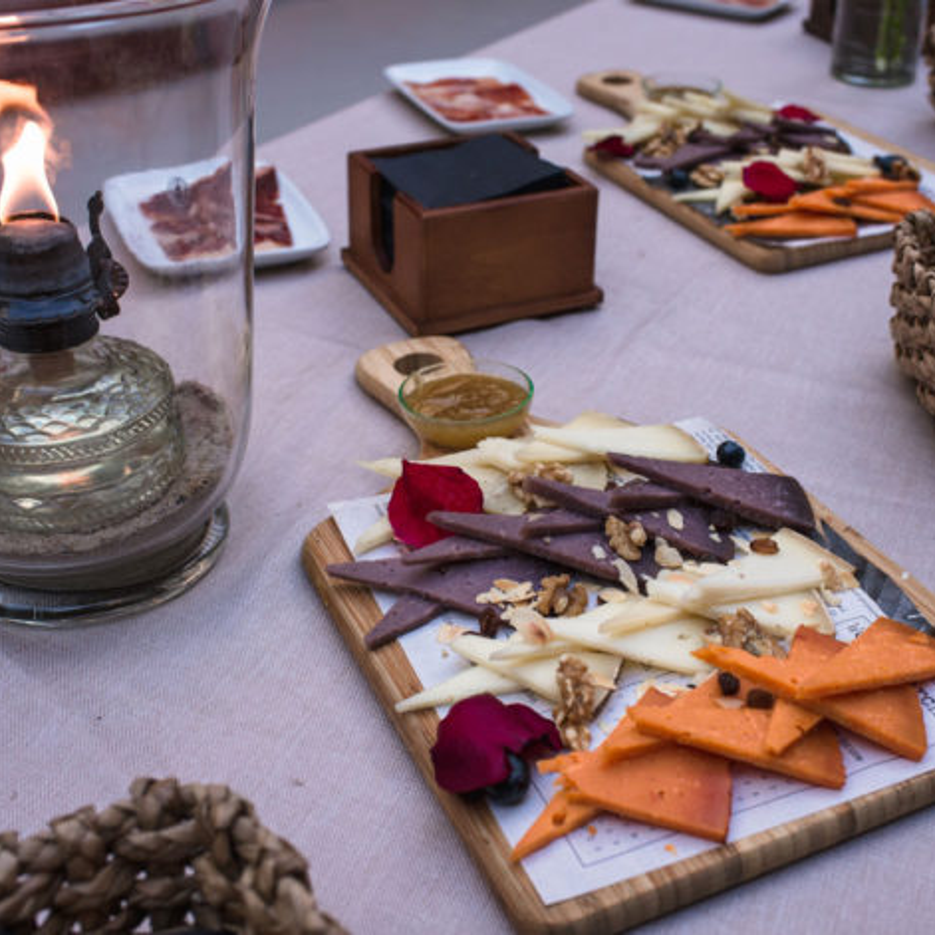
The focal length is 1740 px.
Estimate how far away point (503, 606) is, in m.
0.863
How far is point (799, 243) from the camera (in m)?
1.273
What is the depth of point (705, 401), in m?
1.088
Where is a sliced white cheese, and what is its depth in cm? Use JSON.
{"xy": [769, 574], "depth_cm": 87.7}
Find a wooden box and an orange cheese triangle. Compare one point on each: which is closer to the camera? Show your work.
Wooden box: pixel (471, 251), depth ≈ 114.3 cm
Orange cheese triangle: pixel (743, 735), depth ≈ 77.6 cm
Comparison: 77.6 < 114.3
Answer: orange cheese triangle
